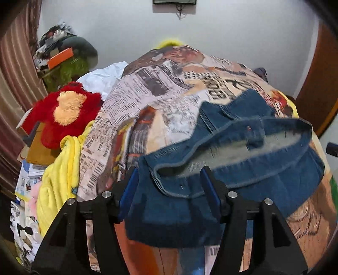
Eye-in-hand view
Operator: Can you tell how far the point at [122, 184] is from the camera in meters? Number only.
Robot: 0.086
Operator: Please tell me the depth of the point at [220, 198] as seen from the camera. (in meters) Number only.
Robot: 0.071
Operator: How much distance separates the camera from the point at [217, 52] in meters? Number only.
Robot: 1.150
